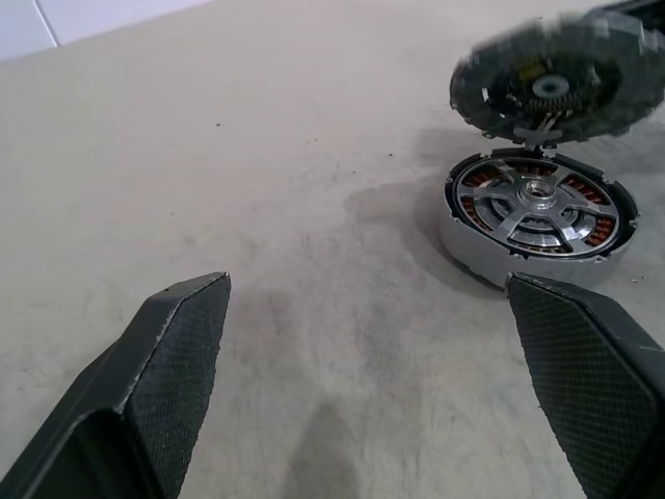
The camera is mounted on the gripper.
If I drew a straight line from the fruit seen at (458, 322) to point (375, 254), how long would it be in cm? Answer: not in view
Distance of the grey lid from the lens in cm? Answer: 17.5
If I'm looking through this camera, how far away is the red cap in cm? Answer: not in the image
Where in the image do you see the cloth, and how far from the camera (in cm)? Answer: not visible
